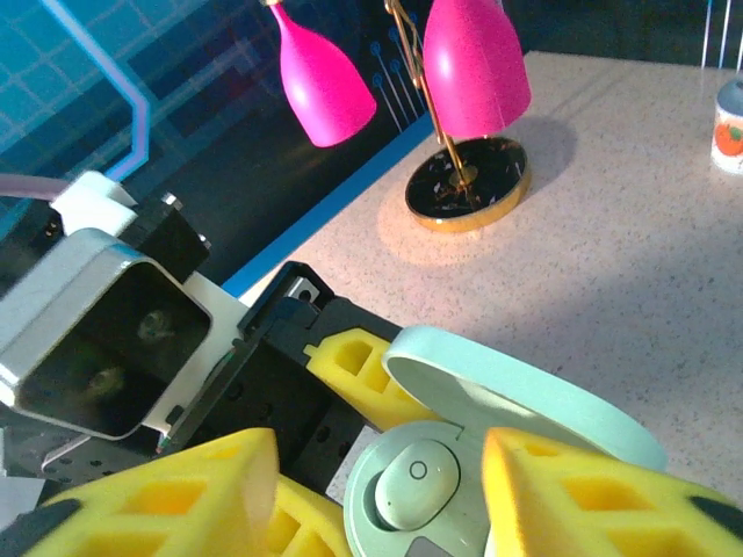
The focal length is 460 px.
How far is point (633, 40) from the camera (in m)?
0.576
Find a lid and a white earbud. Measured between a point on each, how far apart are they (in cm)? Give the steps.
Lid: at (424, 353), depth: about 9.3 cm
White earbud: at (419, 482), depth: about 10.2 cm
Gap across the image: about 3.1 cm
Depth gap = 10.2 - 9.3 = 0.9 cm
Straight-line distance = sqrt(gap across the image^2 + depth gap^2) = sqrt(3.1^2 + 0.9^2) = 3.2 cm
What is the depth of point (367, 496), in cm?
10.6
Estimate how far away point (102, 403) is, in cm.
10.9
